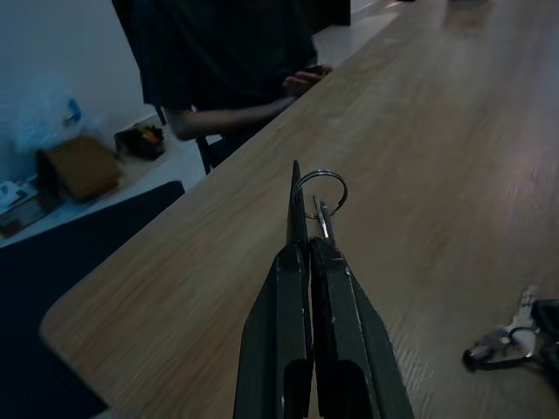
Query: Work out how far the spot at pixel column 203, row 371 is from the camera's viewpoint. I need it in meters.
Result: 0.245 meters.
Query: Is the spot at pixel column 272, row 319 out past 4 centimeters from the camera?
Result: Yes.
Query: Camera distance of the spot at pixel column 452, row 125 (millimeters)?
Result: 415 millimeters.
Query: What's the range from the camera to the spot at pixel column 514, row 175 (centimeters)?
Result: 33.9 centimeters.
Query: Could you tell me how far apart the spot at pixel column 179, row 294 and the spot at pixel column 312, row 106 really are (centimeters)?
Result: 32.8 centimeters.
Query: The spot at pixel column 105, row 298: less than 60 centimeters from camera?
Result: Yes.
